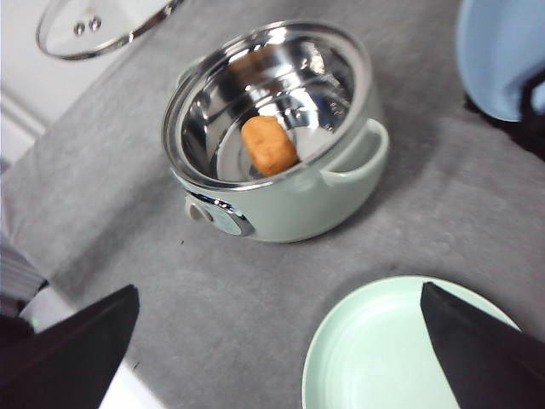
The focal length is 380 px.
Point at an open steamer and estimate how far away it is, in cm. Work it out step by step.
Pixel: (289, 209)
Edges: (172, 170), (378, 101)
Apparent size = √((378 - 172)² + (170 - 101)²) = 217 px
Real size ≈ 22.1 cm
Distance = focal length × real size / apparent size = 380 × 22.1 / 217 = 38.7 cm
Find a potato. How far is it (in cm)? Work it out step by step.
Pixel: (270, 145)
Edges: (248, 153), (286, 134)
Apparent size = √((286 - 248)² + (153 - 134)²) = 42 px
Real size ≈ 4.8 cm
Distance = focal length × real size / apparent size = 380 × 4.8 / 42 = 43.4 cm
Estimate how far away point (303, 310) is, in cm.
41.6
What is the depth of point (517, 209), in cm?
39.4
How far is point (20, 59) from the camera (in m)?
1.268
